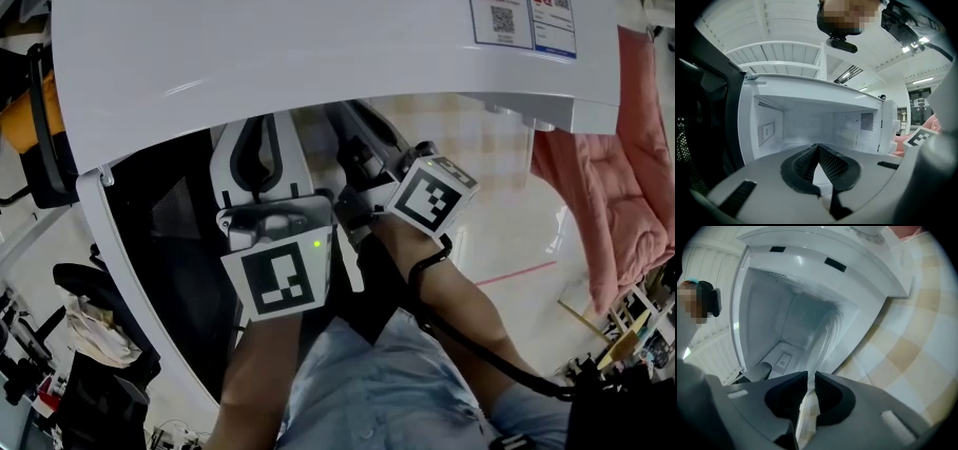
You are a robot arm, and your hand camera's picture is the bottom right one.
Depth comparison between point <866, 374> and point <849, 374>: which is farther?
=> point <849, 374>
Guess how far point <804, 324> is from the lens. Report lengths in centimetres. Digits only.
=> 34.7
Tell me the distance from the camera to point <781, 374>. Report lengths in centimetres. Digits only.
=> 23.7
From where the camera stands, is point <806, 282> or point <802, 344> closer?
=> point <806, 282>
